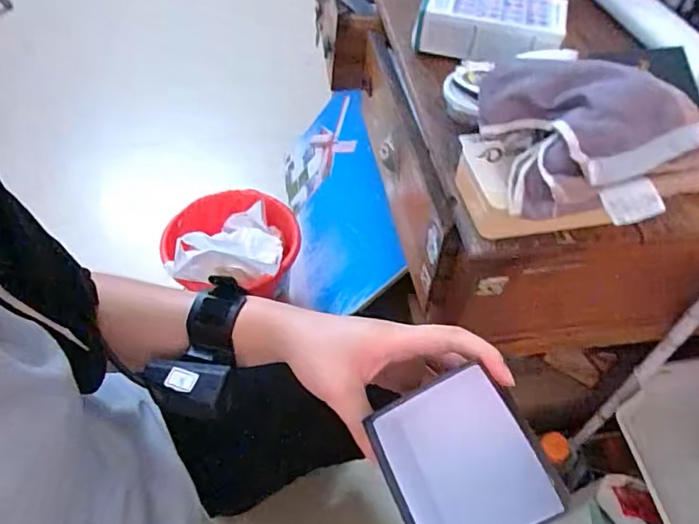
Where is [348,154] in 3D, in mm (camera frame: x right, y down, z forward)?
(-3, -230, 1119)

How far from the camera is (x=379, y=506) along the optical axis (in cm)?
89.7

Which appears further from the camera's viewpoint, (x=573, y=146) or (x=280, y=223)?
(x=280, y=223)

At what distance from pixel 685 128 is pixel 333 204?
2.786ft

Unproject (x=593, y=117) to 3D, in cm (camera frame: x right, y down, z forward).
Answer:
(16.0, -9.5, 34.6)

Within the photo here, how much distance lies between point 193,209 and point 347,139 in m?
0.365

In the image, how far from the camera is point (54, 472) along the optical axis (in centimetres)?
26.6

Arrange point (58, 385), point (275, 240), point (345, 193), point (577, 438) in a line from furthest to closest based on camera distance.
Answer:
point (345, 193) > point (275, 240) > point (577, 438) > point (58, 385)

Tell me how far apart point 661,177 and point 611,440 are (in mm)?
643

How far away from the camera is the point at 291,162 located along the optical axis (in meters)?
1.378

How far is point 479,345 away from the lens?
1.011 ft

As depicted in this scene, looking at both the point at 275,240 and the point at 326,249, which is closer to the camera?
the point at 275,240

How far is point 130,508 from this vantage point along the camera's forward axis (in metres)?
0.372

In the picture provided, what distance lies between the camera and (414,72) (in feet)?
1.846

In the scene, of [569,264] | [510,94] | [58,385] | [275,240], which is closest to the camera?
[58,385]

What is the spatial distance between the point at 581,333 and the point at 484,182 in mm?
268

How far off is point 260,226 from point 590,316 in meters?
0.641

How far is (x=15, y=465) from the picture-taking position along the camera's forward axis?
236 millimetres

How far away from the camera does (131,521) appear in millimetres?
374

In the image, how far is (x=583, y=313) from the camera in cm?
55.9

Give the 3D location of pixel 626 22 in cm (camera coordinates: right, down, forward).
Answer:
(32.5, -28.2, 61.6)

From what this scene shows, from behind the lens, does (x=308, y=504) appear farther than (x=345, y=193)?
No

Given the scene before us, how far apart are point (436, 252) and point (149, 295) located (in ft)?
0.876
